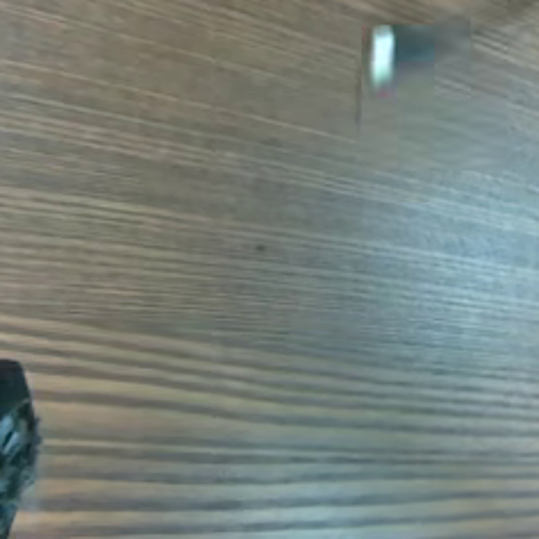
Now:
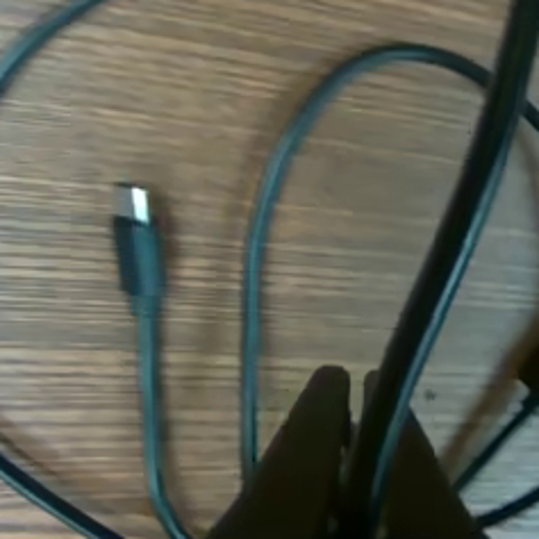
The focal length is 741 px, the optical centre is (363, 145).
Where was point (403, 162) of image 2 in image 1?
[246, 74]
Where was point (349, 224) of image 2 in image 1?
[206, 114]
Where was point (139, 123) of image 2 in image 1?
[59, 24]
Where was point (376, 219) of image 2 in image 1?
[225, 113]
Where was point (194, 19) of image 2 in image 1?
out of view
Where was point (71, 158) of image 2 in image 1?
[7, 42]
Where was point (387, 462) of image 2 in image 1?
on the gripper
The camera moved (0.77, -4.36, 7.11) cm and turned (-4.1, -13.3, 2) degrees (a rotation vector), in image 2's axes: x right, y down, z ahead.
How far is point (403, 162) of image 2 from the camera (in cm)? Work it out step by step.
Match in image 1: (246, 74)
Lens distortion: small
Without the rotation = (246, 74) rotated by (4.1, 13.3, -2) degrees = (415, 22)
Parallax in y = 22 - 162 = -140 px
Pixels from centre = 22 - 145 = -123 px
Depth = (focal length · move down - pixels from centre · move ahead) / parallax = (741 · (-4.36) - (-123) · 7.11) / (-140) = (-3230.76 - (-874.53)) / (-140) = -2356.23 / (-140) = 16.8 cm
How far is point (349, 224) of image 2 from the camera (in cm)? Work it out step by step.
Match in image 1: (206, 114)
Lens distortion: small
Without the rotation = (206, 114) rotated by (4.1, 13.3, -2) degrees = (378, 64)
Parallax in y = 64 - 224 = -160 px
Pixels from centre = 64 - 145 = -81 px
Depth = (focal length · move down - pixels from centre · move ahead) / parallax = (741 · (-4.36) - (-81) · 7.11) / (-160) = (-3230.76 - (-575.91)) / (-160) = -2654.85 / (-160) = 16.6 cm
